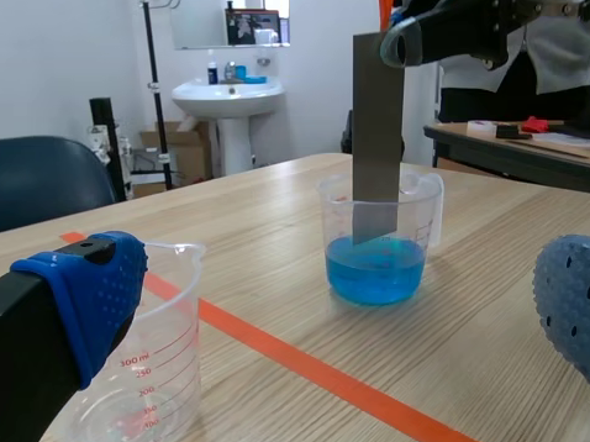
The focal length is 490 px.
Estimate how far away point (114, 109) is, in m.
2.19
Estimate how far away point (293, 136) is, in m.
2.49
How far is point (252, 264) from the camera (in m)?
0.45
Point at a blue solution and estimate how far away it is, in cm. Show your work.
Pixel: (379, 271)
Opposite edges: (327, 271), (422, 271)
Span in pixels = 422 − 327 = 95 px
Physical span ≈ 7.3 cm
Distance from the camera = focal length × physical span / span in pixels = 490 × 7.3 / 95 = 37.7 cm
